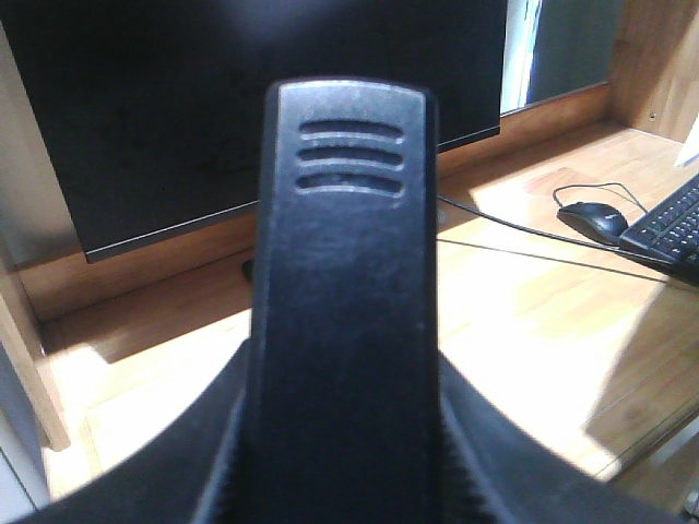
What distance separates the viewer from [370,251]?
3.71 inches

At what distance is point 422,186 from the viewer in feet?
0.324

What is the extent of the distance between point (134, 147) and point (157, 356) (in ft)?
0.839

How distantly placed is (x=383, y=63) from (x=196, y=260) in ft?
1.241

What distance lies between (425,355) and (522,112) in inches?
41.11

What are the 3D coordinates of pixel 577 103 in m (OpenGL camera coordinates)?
(0.492, 0.277, -1.118)

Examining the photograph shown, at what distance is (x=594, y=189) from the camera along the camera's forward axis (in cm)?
92.2

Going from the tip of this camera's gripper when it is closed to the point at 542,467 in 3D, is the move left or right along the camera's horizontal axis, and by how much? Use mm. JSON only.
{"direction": "right", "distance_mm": 27}

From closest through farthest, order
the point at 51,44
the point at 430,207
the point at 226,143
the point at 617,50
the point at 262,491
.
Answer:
1. the point at 262,491
2. the point at 430,207
3. the point at 51,44
4. the point at 226,143
5. the point at 617,50

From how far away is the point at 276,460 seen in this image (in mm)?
79

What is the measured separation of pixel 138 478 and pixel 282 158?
0.190ft

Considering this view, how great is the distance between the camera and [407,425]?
0.084m

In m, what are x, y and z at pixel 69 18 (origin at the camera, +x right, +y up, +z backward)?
(-0.214, 0.176, -0.435)

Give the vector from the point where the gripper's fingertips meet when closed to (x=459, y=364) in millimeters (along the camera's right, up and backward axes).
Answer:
(132, -107, -468)

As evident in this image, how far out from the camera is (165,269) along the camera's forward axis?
751 millimetres

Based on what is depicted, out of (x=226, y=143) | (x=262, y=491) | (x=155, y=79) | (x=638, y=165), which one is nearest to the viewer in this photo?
(x=262, y=491)

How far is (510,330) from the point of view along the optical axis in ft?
2.077

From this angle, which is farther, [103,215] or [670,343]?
[670,343]

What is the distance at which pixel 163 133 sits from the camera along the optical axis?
50.7cm

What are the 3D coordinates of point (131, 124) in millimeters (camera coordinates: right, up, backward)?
(-186, 102, -490)

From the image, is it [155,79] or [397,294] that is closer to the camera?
[397,294]

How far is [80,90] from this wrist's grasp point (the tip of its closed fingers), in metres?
0.431

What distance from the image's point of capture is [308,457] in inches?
3.12

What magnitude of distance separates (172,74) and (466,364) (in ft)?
1.371

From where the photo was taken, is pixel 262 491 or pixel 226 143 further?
pixel 226 143

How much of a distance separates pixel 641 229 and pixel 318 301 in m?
0.786

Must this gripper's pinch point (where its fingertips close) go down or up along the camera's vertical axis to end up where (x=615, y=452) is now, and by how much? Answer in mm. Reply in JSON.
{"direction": "down", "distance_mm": 163}
